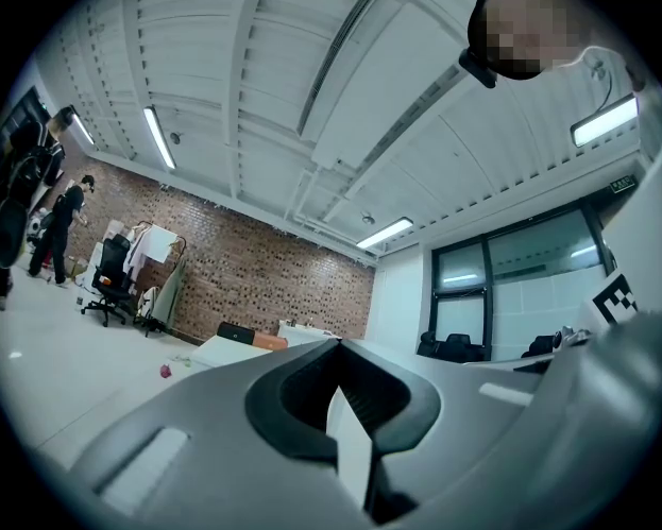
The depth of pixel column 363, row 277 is 3.54 metres.
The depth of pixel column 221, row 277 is 2.36 metres.
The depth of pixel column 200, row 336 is 2.03 metres.
